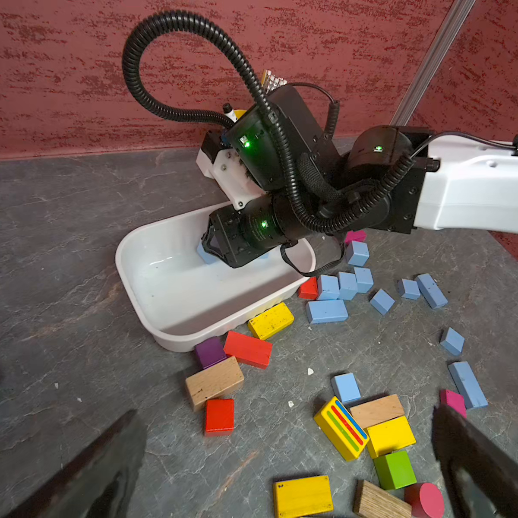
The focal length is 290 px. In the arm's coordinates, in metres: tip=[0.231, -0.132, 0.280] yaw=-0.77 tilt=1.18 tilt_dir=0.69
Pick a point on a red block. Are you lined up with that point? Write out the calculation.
Red block: at (250, 349)
Going straight down, the gripper lands at: (220, 487)
Gap right in the image ≈ 0.018 m
Gap up in the image ≈ 0.133 m
Image right, in the arm's axes = (cos(yaw), sin(yaw)) = (cos(-0.77), sin(-0.77)) = (0.718, -0.696)
Image up, in the arm's axes = (-sin(yaw), cos(yaw)) = (0.696, 0.718)
Move = gap right × image right + gap up × image up = 0.018 × (0.718, -0.696) + 0.133 × (0.696, 0.718) = (0.105, 0.083) m
Target = tip + move = (0.231, -0.132) + (0.105, 0.083) = (0.336, -0.049) m
Length of the move = √(0.105² + 0.083²) = 0.134 m
Lined up (within 0.02 m)? 0.134 ≥ 0.02, so no
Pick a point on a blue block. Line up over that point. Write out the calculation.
Blue block: at (469, 389)
Going straight down, the gripper lands at: (220, 487)
Gap right in the image ≈ 0.343 m
Gap up in the image ≈ 0.111 m
Image right, in the arm's axes = (cos(yaw), sin(yaw)) = (cos(-0.77), sin(-0.77)) = (0.718, -0.696)
Image up, in the arm's axes = (-sin(yaw), cos(yaw)) = (0.696, 0.718)
Move = gap right × image right + gap up × image up = 0.343 × (0.718, -0.696) + 0.111 × (0.696, 0.718) = (0.324, -0.159) m
Target = tip + move = (0.231, -0.132) + (0.324, -0.159) = (0.555, -0.291) m
Length of the move = √(0.324² + (-0.159)²) = 0.361 m
Lined up to begin with (within 0.02 m)? 0.361 ≥ 0.02, so no
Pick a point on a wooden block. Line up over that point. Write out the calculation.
Wooden block: at (219, 380)
Going straight down, the gripper lands at: (220, 487)
Gap right in the image ≈ -0.017 m
Gap up in the image ≈ 0.089 m
Image right, in the arm's axes = (cos(yaw), sin(yaw)) = (cos(-0.77), sin(-0.77)) = (0.718, -0.696)
Image up, in the arm's axes = (-sin(yaw), cos(yaw)) = (0.696, 0.718)
Move = gap right × image right + gap up × image up = -0.017 × (0.718, -0.696) + 0.089 × (0.696, 0.718) = (0.050, 0.076) m
Target = tip + move = (0.231, -0.132) + (0.050, 0.076) = (0.281, -0.056) m
Length of the move = √(0.050² + 0.076²) = 0.091 m
Lined up to begin with (within 0.02 m)? 0.091 ≥ 0.02, so no
